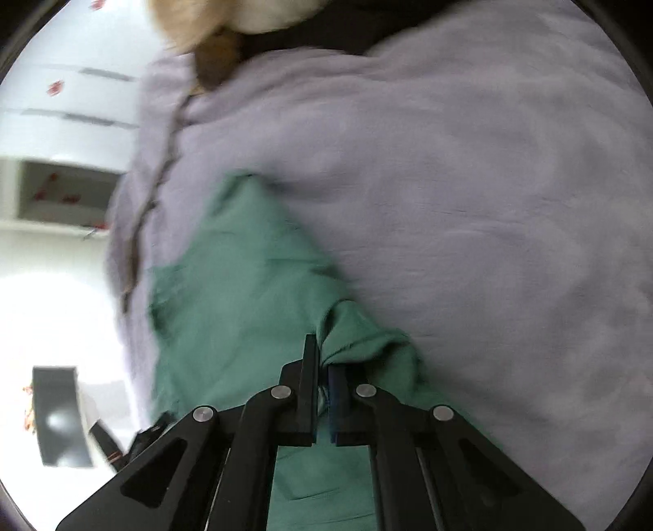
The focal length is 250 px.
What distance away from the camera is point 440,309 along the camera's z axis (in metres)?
0.106

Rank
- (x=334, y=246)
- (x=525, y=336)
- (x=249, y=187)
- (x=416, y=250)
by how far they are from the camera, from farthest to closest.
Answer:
(x=249, y=187) → (x=334, y=246) → (x=416, y=250) → (x=525, y=336)

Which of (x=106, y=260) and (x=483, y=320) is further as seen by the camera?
(x=106, y=260)

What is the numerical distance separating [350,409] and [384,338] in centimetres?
3.8

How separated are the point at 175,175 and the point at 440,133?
464 millimetres

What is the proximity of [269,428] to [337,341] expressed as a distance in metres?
0.051

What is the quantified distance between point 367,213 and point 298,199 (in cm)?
5.5

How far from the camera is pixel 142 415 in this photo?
55.0 cm

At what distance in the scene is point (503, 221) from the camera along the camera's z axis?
0.087 meters

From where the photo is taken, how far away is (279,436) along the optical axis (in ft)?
0.217

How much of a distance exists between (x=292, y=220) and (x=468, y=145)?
0.390ft

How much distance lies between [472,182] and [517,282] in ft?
0.166

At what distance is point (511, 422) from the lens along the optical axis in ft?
0.240

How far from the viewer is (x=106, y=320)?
55.69 inches

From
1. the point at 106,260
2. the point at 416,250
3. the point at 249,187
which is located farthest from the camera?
the point at 106,260

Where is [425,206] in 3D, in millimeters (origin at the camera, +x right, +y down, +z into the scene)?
(52, -36, 113)

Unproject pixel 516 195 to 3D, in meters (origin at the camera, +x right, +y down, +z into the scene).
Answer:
(0.089, -0.038, 0.083)

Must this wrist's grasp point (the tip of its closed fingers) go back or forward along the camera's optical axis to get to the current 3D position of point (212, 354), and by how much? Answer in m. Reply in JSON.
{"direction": "forward", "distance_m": 0.090}

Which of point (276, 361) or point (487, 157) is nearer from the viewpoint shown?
point (487, 157)

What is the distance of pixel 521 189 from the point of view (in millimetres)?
81

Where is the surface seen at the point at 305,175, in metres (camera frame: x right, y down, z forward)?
(-0.010, -0.073, 0.166)

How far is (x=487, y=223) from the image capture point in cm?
9.3

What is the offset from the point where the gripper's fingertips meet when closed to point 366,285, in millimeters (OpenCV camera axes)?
(23, -33, 1)

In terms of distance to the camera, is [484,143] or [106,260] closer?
[484,143]

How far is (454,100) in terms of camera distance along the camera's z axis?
0.099m

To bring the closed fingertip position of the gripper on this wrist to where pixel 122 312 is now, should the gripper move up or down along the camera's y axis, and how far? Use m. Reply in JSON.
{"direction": "down", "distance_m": 0.081}

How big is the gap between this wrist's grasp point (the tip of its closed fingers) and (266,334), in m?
0.053
